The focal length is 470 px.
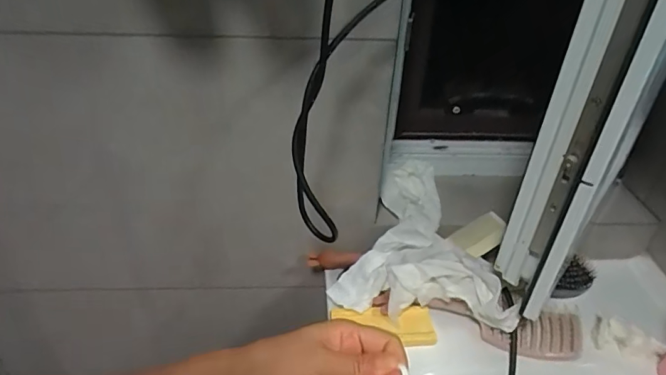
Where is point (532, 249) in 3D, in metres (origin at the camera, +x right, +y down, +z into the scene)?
(0.221, 0.068, 0.522)

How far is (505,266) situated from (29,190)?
0.629 meters

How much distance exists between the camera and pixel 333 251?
0.672 meters

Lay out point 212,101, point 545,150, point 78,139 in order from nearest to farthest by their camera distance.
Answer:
point 545,150 → point 212,101 → point 78,139

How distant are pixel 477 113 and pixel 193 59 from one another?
48.0 cm

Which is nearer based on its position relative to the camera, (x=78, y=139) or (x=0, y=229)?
(x=78, y=139)

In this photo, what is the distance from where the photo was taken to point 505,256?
21.63 inches

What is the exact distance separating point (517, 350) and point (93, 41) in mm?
593

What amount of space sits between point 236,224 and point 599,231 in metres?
0.531

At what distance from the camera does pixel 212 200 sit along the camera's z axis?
0.653 meters

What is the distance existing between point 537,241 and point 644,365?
0.235 meters

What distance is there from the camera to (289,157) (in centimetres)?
60.1

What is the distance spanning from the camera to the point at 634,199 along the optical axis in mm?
740

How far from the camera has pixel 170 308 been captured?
738mm

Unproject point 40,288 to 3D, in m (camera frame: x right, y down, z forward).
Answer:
(-0.441, 0.152, 0.711)

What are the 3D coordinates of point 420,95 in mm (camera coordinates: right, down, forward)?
(139, -146, 751)

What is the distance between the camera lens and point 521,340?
586 mm

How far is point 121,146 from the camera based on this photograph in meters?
0.596

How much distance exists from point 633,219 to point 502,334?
12.18 inches

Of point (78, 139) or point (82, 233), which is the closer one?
point (78, 139)

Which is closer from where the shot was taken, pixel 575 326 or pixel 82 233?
pixel 575 326

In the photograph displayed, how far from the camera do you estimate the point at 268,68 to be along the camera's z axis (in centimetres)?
52.3

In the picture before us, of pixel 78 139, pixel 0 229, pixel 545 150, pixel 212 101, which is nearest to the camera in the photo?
pixel 545 150
